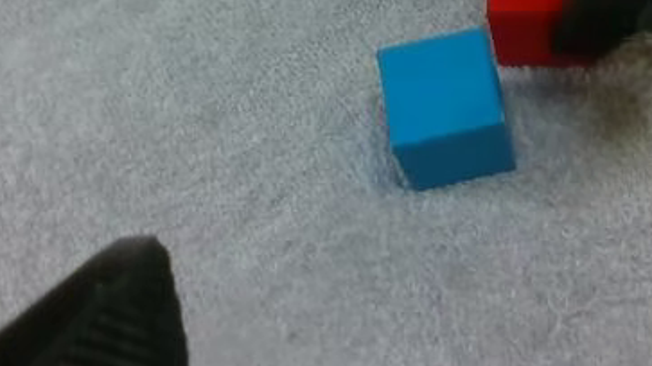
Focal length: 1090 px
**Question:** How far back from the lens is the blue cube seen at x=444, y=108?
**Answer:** approximately 36.0 centimetres

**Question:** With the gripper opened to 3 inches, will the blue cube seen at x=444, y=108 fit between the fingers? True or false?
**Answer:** true

